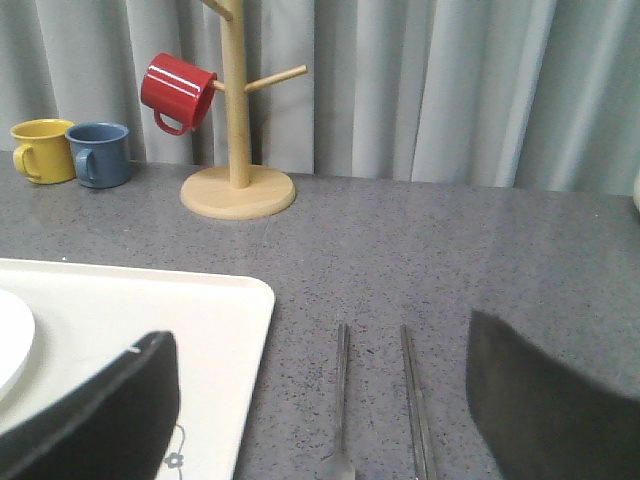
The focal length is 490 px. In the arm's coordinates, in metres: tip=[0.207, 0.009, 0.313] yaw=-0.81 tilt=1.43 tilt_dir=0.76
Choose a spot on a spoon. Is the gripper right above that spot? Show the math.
Spoon: at (336, 460)
Where the gripper would land: below the picture
Error right in the picture ≈ 0.008 m
Error up in the picture ≈ 0.125 m
Picture right, in the arm's axes = (cos(yaw), sin(yaw)) = (cos(-0.81), sin(-0.81)) = (0.689, -0.724)
Picture up, in the arm's axes = (-sin(yaw), cos(yaw)) = (0.724, 0.689)
Move = error right · picture right + error up · picture up = 0.008 · (0.689, -0.724) + 0.125 · (0.724, 0.689) = (0.096, 0.080) m
Target = tip + move = (0.207, 0.009) + (0.096, 0.080) = (0.303, 0.089) m
Length of the move = √(0.096² + 0.080²) = 0.125 m
Lined up (within 0.02 m)? 0.125 ≥ 0.02, so no
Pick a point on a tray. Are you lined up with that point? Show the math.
Tray: at (92, 310)
Where the gripper would land: below the picture
Error right in the picture ≈ -0.205 m
Error up in the picture ≈ 0.262 m
Picture right, in the arm's axes = (cos(yaw), sin(yaw)) = (cos(-0.81), sin(-0.81)) = (0.689, -0.724)
Picture up, in the arm's axes = (-sin(yaw), cos(yaw)) = (0.724, 0.689)
Move = error right · picture right + error up · picture up = -0.205 · (0.689, -0.724) + 0.262 · (0.724, 0.689) = (0.048, 0.329) m
Target = tip + move = (0.207, 0.009) + (0.048, 0.329) = (0.255, 0.338) m
Length of the move = √(0.048² + 0.329²) = 0.332 m
Lined up (within 0.02 m)? 0.332 ≥ 0.02, so no
